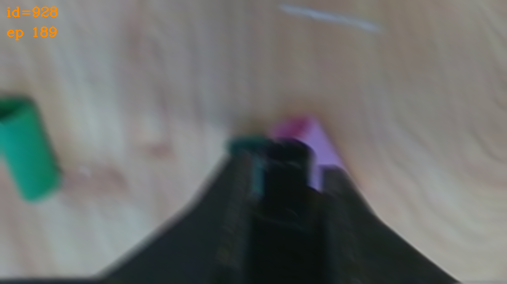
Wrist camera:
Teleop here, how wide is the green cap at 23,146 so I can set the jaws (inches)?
0.5 inches.
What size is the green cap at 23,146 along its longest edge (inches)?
1.2 inches.
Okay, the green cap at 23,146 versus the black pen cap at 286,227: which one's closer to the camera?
The black pen cap.
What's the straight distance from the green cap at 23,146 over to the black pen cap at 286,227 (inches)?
4.0 inches.
